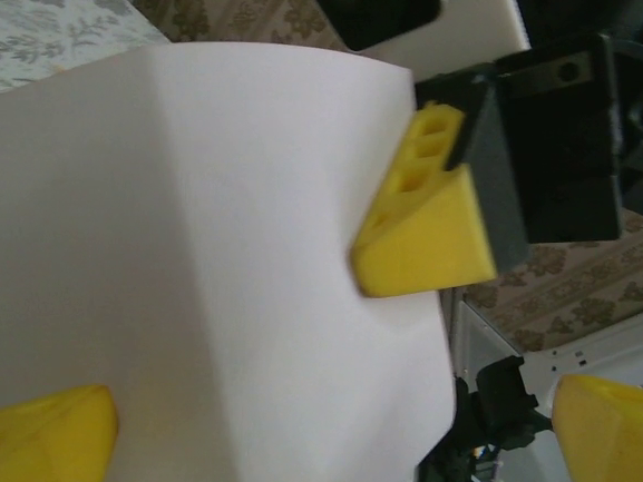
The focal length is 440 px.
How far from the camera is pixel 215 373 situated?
0.084 m

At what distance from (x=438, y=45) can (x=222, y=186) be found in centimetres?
10.9

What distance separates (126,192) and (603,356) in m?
0.486

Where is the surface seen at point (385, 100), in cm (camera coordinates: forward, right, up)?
(12.7, 1.9, 4.1)

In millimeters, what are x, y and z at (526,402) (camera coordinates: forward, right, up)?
(471, 225, -177)

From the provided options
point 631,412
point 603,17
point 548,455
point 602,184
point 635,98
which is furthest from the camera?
point 548,455

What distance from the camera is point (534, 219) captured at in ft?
0.516

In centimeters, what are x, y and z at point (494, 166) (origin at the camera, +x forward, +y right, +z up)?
(12.4, 5.0, 2.1)

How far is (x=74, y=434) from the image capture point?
8.1 centimetres

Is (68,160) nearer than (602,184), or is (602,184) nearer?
(68,160)

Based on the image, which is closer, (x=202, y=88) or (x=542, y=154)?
(x=202, y=88)

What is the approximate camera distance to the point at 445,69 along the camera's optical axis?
0.527 ft

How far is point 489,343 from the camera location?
2.613 feet

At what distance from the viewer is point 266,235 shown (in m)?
0.092

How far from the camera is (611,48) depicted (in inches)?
5.28

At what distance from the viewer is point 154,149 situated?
80mm

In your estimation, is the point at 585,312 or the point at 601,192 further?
the point at 585,312

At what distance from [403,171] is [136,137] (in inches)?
2.80

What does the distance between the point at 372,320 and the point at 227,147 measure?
5.9 centimetres

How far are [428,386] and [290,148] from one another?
0.280ft

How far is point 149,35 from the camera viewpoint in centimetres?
63.3

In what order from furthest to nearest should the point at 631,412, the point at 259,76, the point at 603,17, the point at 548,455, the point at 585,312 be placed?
1. the point at 585,312
2. the point at 548,455
3. the point at 603,17
4. the point at 259,76
5. the point at 631,412
